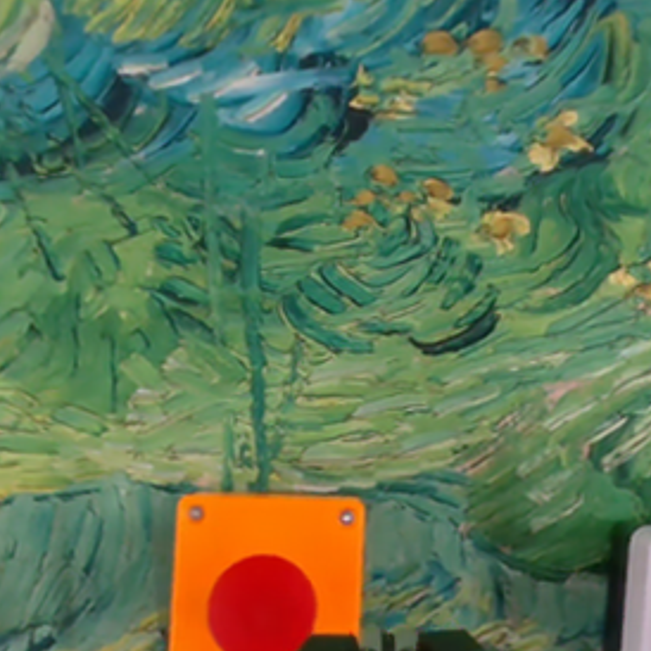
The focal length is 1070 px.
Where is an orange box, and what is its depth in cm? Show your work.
Location: (269, 578)
Opposite edges: (171, 594), (359, 601)
Span in pixels = sqrt((359 - 171)**2 + (601 - 594)**2) = 188 px
True span ~ 7.2 cm
Depth = focal length * true span / span in pixels = 1070 * 7.2 / 188 = 41.0 cm
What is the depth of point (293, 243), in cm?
48.5
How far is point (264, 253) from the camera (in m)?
0.484
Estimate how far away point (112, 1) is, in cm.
49.2
